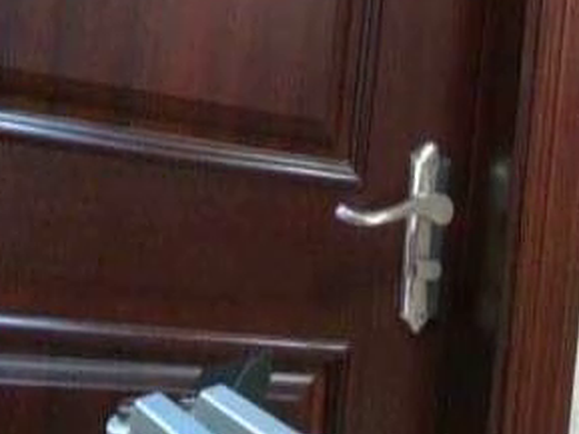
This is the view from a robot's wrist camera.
1. What's the camera depth reading for the spot at (217, 11), in centimeters? Leave out the unit.
64.7
2. Give the depth of the spot at (291, 253) relative to the camera. Report lengths in centimeters. Leave out the unit.
66.4
3. From this vantage point, how far off is the spot at (157, 323), in centimeters? Leave out the unit.
65.6
4. Give me the range from the camera to the spot at (351, 417). Report lengths in centimeters. Leave out the unit.
68.3
